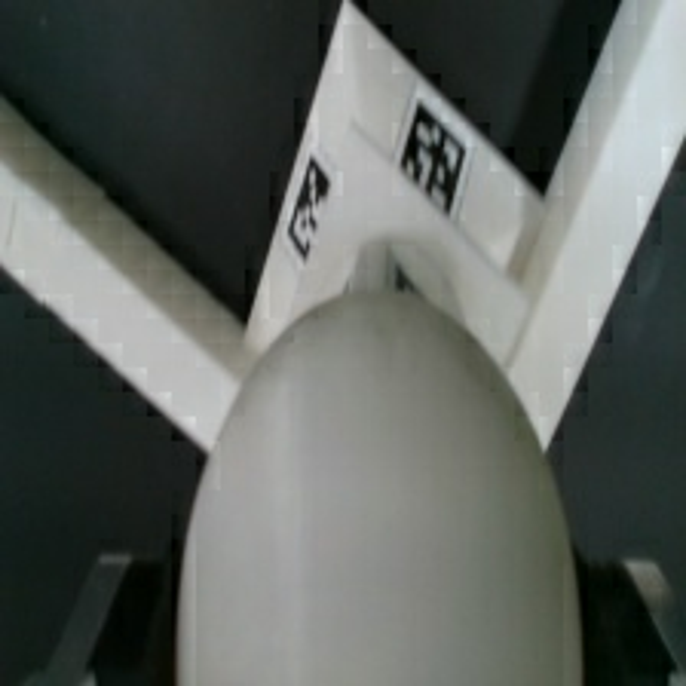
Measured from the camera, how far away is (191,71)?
0.188 metres

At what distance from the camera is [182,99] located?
0.624 feet

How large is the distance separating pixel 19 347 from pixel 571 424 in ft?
0.779

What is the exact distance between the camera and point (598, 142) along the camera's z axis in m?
0.158

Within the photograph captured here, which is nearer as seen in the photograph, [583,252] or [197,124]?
[583,252]

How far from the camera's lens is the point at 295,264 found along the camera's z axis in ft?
0.605

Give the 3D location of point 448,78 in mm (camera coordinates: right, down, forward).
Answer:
(38, -55, 182)

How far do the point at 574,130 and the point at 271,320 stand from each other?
0.399 ft

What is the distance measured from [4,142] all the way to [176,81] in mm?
62

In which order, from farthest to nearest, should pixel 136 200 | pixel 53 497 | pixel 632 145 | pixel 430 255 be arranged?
pixel 53 497 > pixel 136 200 > pixel 632 145 > pixel 430 255

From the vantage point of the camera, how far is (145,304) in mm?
176

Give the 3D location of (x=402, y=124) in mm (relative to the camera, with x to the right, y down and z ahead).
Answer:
(19, -43, 171)

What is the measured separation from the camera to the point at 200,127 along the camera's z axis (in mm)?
192

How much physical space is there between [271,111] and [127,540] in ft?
0.431

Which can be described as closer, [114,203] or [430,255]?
[430,255]

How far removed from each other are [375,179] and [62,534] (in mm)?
188

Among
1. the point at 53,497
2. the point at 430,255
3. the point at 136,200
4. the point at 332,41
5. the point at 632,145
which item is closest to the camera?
the point at 430,255

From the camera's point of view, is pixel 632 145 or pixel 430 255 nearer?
pixel 430 255

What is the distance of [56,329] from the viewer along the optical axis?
0.210 meters

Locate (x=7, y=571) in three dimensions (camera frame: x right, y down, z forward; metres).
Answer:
(-0.164, 0.064, 0.233)

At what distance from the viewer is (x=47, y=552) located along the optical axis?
0.755ft

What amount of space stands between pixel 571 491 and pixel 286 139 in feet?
0.475

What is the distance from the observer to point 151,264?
19.1cm
